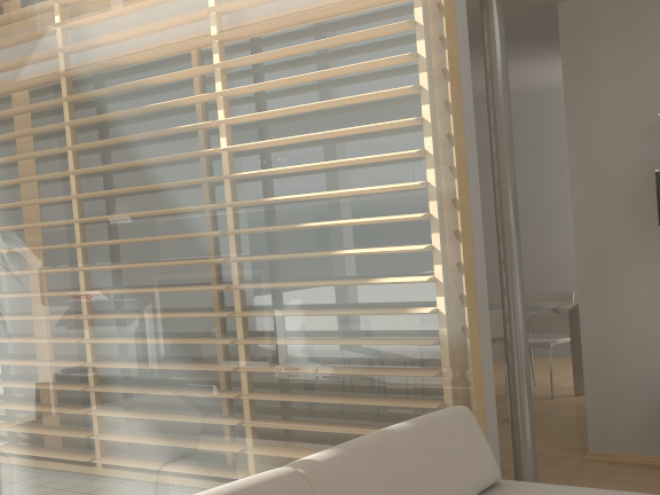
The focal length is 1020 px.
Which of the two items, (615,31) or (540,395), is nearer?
(615,31)

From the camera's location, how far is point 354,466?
2.89m

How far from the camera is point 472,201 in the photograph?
4976mm

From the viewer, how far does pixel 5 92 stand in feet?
10.0

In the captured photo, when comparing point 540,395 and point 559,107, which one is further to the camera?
point 559,107

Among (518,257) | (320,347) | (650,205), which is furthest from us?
(650,205)

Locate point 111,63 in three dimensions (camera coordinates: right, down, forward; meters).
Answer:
(-0.70, -0.59, 3.35)

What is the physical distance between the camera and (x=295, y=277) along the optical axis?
396 cm

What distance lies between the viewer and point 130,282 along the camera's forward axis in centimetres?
336

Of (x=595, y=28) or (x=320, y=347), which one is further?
(x=595, y=28)

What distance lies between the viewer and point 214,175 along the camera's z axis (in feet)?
12.0

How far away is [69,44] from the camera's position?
3233 millimetres

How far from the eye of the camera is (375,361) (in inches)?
170

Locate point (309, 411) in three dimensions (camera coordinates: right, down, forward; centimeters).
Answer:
(-8, 64, 399)

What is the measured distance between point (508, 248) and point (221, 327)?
2.02m

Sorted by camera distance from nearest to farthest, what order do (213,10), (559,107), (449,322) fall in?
(213,10)
(449,322)
(559,107)

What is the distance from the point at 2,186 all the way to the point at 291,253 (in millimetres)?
1237

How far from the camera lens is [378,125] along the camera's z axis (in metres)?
4.42

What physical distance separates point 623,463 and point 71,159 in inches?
152

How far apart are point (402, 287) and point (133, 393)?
1531mm

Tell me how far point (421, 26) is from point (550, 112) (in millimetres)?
5712

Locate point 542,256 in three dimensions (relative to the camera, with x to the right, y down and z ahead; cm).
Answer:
(218, 9, 1028)

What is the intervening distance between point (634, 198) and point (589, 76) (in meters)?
0.76
